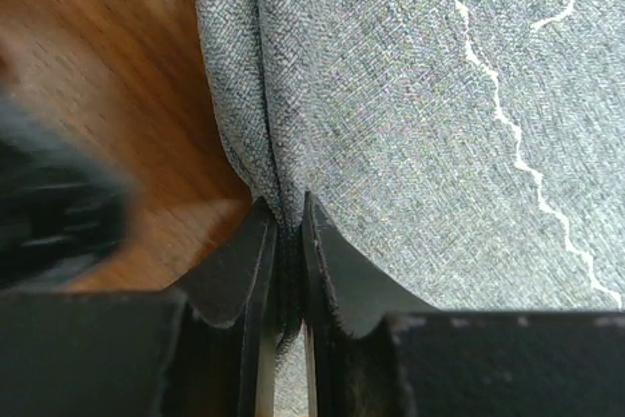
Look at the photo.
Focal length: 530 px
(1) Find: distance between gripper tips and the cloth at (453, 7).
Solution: About 72 mm
